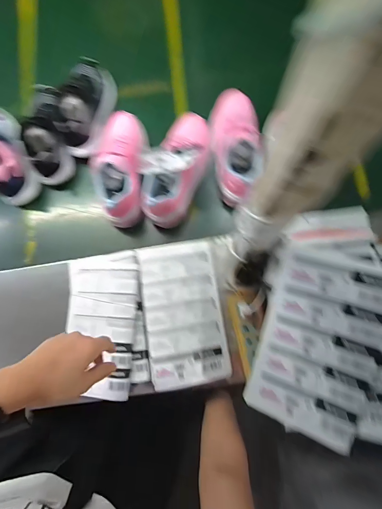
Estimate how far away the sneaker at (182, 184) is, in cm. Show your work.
Edge pixels: (198, 115), (153, 223)
Physical size across the line of sight ≈ 23.3 cm
Size in the image = √((198 - 153)² + (223 - 115)²) = 117 px
Focal length ≈ 290 px
Distance from the camera = focal length · physical size / size in the image = 290 · 23.3 / 117 = 57.8 cm
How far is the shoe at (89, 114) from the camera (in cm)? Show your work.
Edge pixels: (109, 72), (68, 150)
Physical size across the line of sight ≈ 18.8 cm
Size in the image = √((109 - 68)² + (150 - 72)²) = 88 px
Distance from the camera = focal length · physical size / size in the image = 290 · 18.8 / 88 = 62.0 cm
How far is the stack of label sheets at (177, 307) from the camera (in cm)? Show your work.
Edge pixels: (170, 244), (192, 387)
Physical size across the line of sight ≈ 26.2 cm
Size in the image = √((192 - 170)² + (387 - 244)²) = 145 px
Distance from the camera = focal length · physical size / size in the image = 290 · 26.2 / 145 = 52.4 cm
